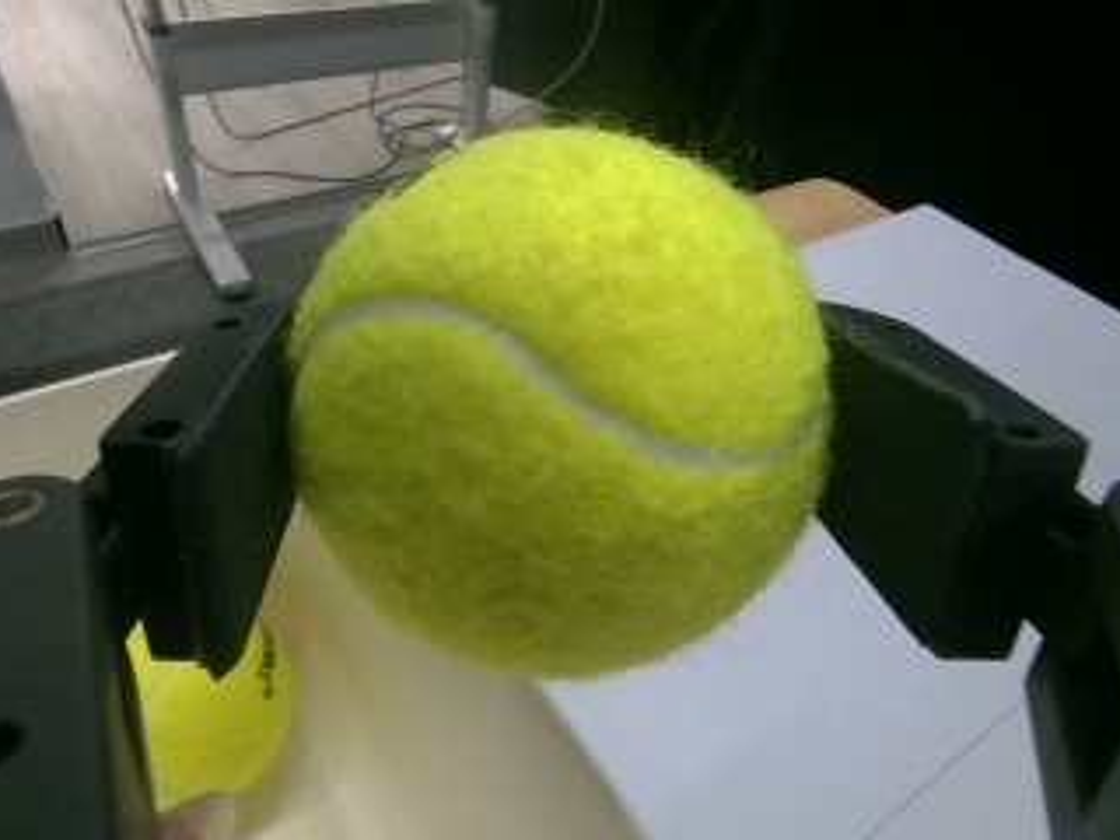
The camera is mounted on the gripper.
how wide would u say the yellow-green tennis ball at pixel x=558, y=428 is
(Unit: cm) Around 6.5 cm.
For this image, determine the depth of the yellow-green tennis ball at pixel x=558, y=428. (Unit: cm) Around 8.0 cm.
